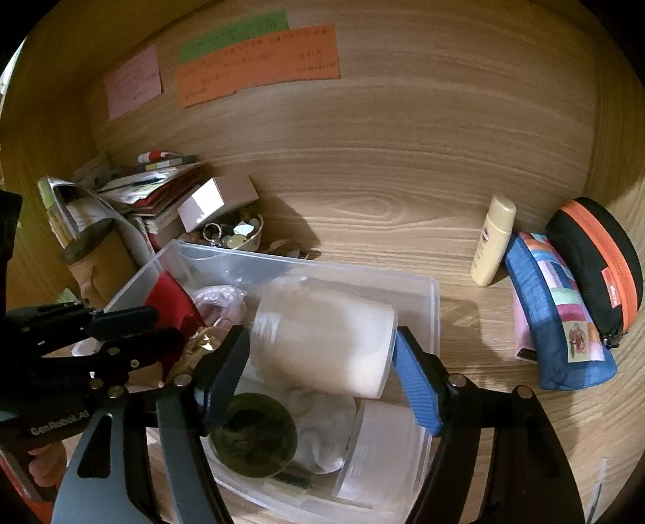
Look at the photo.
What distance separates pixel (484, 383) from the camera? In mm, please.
Roughly 160 mm.
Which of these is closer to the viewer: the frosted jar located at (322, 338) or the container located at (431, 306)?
It's the frosted jar.
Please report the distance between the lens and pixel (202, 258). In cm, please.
The depth is 23.1 cm.
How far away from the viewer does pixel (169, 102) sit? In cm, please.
I'd estimate 23.2 cm.
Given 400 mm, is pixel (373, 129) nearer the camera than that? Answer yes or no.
yes
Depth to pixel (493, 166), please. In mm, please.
It's about 203 mm away.
